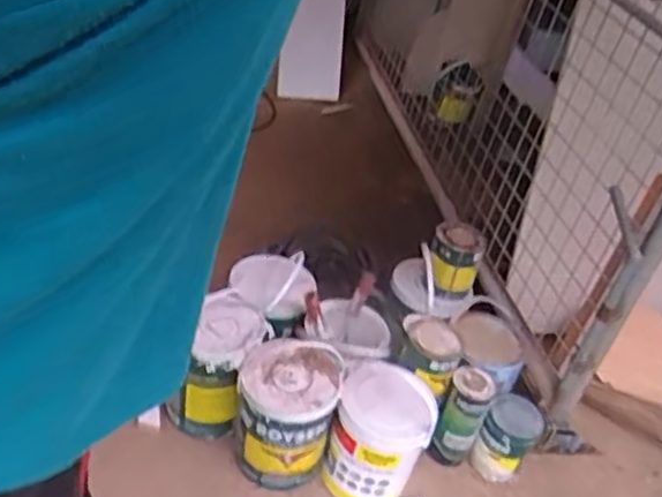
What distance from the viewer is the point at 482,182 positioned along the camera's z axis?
5.952 ft

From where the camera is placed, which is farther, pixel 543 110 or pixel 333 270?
pixel 333 270

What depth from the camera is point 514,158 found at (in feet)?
5.512

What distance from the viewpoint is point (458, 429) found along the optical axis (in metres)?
1.423

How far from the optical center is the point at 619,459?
1557mm

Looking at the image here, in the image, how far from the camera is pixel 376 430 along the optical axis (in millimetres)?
1291

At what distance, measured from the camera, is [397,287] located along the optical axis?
5.257 feet

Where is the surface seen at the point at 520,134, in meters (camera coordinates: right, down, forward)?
(0.426, -0.256, 1.668)

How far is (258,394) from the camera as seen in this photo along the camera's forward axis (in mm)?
1271

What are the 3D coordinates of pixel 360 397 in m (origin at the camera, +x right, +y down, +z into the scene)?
(0.054, 0.272, 1.356)

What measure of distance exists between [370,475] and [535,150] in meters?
0.771

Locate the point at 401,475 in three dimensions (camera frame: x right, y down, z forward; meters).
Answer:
(0.124, 0.398, 1.300)

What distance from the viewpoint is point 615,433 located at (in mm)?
1609

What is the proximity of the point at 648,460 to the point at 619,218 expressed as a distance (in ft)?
1.922

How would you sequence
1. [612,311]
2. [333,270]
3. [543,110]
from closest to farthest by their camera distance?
1. [612,311]
2. [543,110]
3. [333,270]

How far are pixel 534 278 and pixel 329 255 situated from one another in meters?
0.513

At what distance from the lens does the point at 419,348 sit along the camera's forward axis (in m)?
1.395

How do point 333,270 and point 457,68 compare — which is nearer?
point 333,270

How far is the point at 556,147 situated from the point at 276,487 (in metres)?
0.866

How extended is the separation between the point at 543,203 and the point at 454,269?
23.0 centimetres

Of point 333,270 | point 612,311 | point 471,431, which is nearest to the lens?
point 612,311

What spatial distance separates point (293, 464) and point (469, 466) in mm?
401

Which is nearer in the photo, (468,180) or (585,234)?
(585,234)
